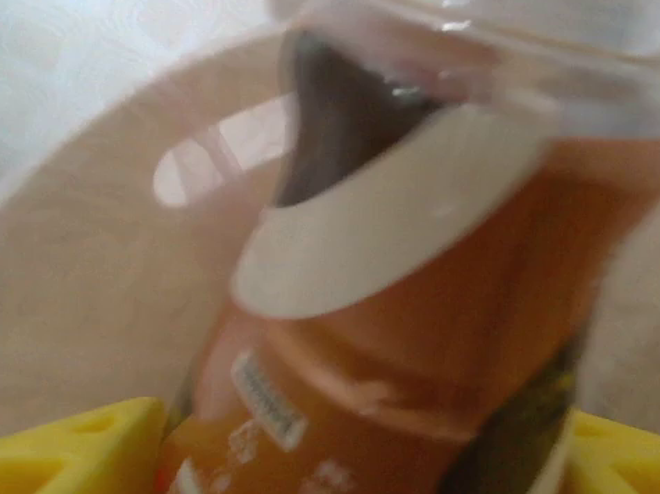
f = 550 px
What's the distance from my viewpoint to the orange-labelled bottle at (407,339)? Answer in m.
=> 0.061
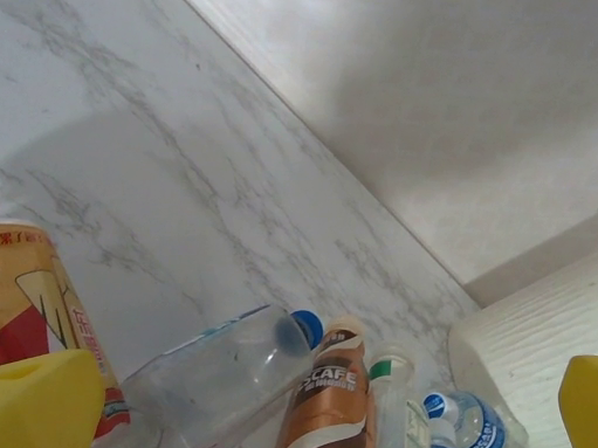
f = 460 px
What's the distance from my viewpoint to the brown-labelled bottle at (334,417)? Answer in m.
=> 0.273
